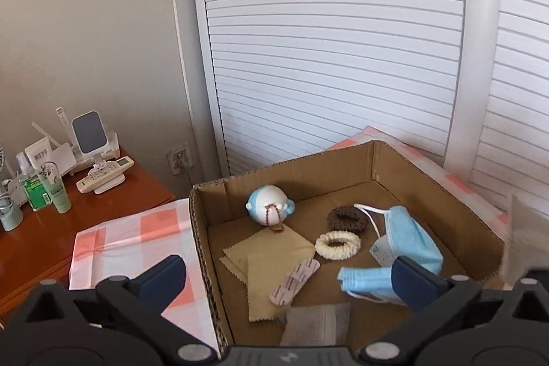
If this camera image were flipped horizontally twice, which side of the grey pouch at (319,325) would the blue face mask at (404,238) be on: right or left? right
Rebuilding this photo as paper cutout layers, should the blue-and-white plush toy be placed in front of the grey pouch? no
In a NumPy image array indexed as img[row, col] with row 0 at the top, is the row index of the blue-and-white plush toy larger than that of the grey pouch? no
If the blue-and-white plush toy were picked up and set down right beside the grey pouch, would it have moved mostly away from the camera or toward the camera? toward the camera
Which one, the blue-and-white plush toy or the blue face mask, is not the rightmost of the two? the blue-and-white plush toy
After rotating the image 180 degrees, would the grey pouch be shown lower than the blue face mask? no
